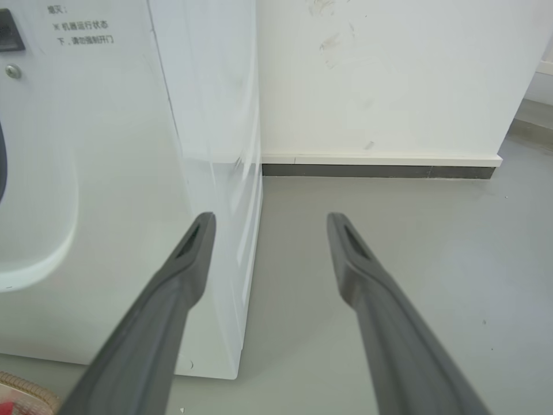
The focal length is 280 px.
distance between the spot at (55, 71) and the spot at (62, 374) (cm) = 51.2
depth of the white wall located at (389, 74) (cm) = 69.8
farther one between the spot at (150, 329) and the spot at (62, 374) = spot at (62, 374)
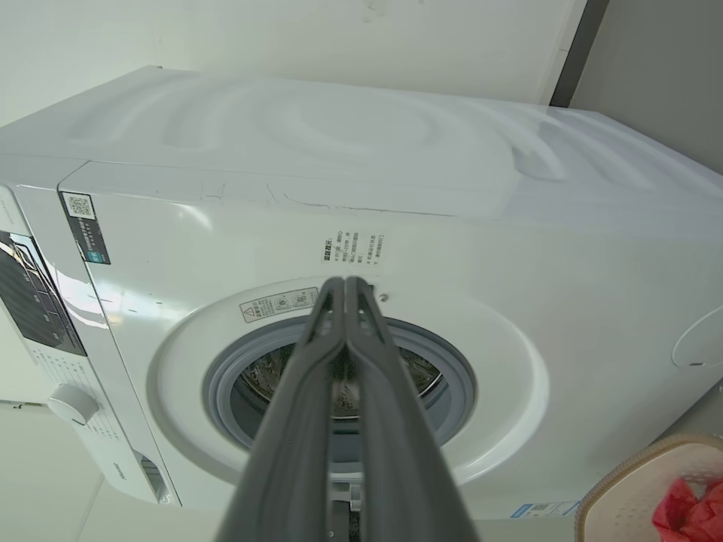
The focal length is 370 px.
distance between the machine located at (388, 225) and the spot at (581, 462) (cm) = 52.2
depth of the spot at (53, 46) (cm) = 69.6
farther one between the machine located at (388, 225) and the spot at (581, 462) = spot at (581, 462)
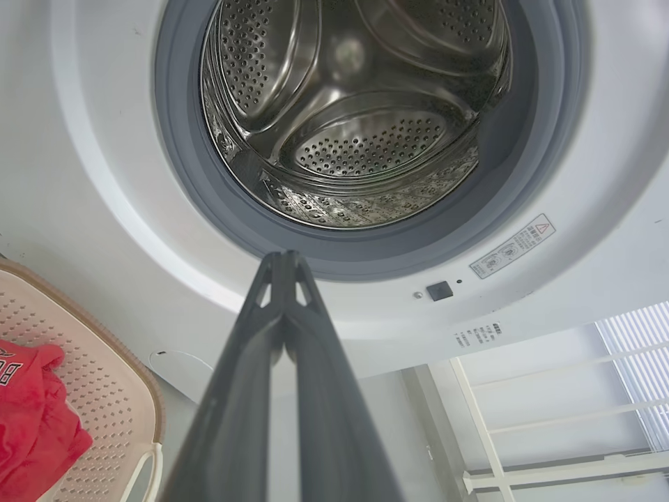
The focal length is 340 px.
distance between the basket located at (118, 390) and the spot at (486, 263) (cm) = 45.3
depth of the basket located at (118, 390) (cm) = 39.8
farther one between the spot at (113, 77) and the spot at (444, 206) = spot at (444, 206)
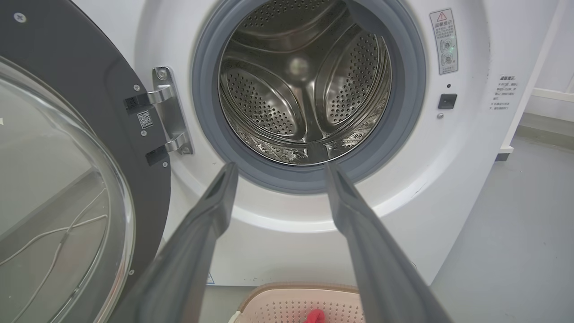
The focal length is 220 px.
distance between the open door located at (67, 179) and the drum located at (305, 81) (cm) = 60.5
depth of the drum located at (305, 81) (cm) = 68.7
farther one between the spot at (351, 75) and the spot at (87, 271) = spot at (351, 75)
